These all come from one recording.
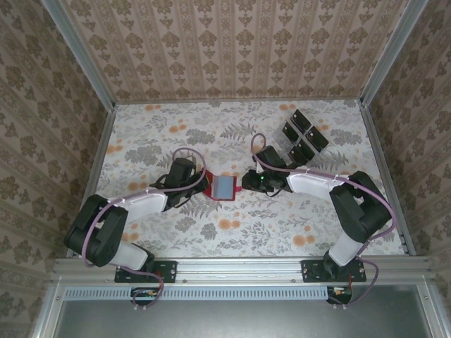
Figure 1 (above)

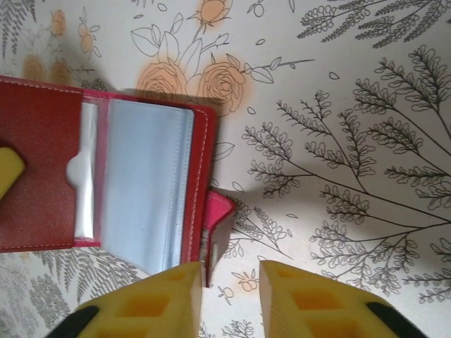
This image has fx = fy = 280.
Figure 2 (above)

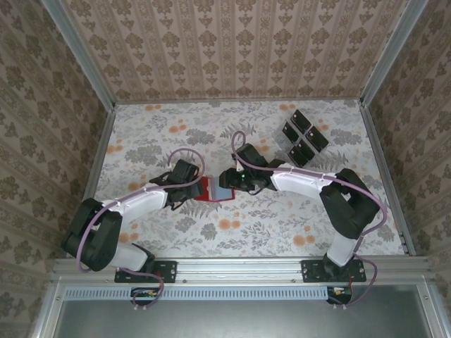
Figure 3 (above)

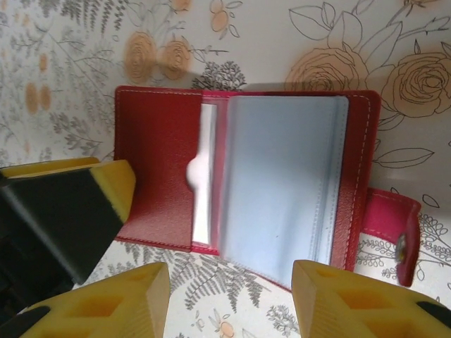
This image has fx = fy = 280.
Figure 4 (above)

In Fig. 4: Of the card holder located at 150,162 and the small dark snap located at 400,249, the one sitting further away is the card holder.
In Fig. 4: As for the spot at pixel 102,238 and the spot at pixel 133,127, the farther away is the spot at pixel 133,127.
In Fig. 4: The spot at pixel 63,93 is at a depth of 0.290 metres.
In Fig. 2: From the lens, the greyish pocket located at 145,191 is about 0.154 metres away.
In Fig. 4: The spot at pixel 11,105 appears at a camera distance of 0.381 metres.
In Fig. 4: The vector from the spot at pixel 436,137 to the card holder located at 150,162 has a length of 0.150 metres.
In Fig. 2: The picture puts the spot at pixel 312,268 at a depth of 0.120 metres.
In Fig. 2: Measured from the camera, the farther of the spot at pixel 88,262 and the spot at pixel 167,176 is the spot at pixel 88,262.
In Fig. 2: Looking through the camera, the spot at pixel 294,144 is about 0.118 metres away.
